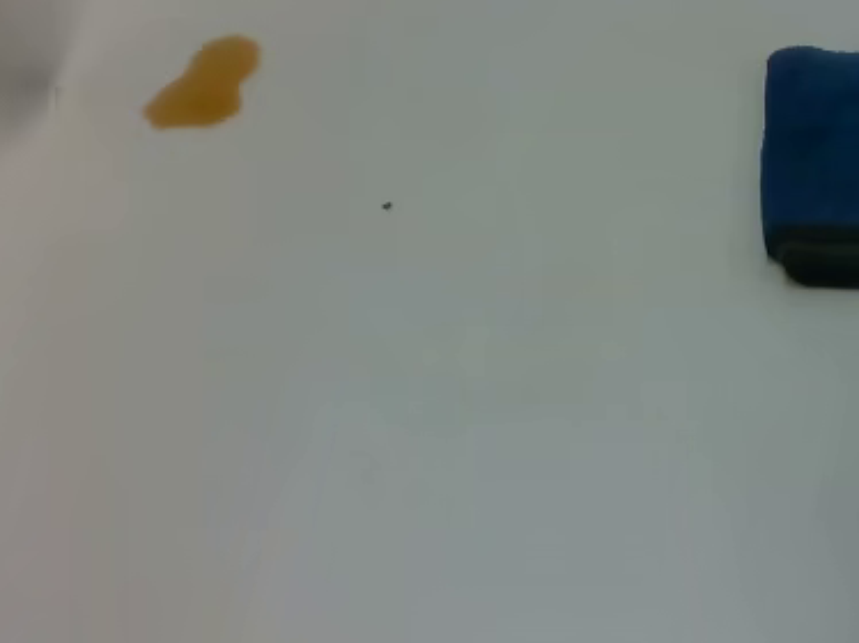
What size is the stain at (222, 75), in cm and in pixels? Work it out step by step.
Actual size ≈ 5.5 cm
Opposite edges: (174, 127), (253, 44)
Size in the image = √((253 − 174)² + (127 − 44)²) = 115 px
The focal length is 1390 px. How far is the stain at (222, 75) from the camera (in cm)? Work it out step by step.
Depth = focal length × actual size ÷ size in the image = 1390 × 5.5 ÷ 115 = 66.5 cm
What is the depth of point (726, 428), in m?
0.531
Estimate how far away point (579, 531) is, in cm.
51.2
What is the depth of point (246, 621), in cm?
50.1
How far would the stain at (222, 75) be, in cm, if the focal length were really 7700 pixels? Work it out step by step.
Depth = focal length × actual size ÷ size in the image = 7700 × 5.5 ÷ 115 = 368.3 cm
